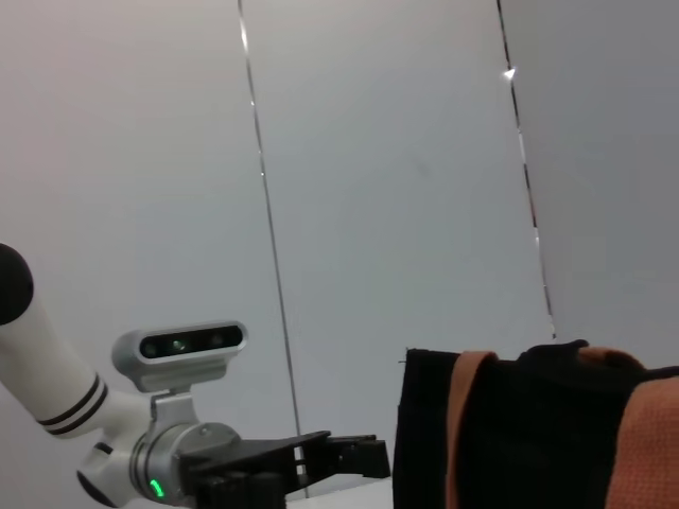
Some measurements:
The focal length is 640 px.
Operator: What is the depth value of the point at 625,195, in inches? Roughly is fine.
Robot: 28 in.
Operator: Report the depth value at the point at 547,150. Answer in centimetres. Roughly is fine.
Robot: 81 cm.
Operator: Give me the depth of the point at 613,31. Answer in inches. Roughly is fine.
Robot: 27 in.
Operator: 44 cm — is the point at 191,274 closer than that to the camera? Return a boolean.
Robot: False
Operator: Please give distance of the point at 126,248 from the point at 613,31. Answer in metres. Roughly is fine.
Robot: 0.59 m.
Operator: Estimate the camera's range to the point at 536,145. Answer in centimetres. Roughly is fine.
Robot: 83 cm.
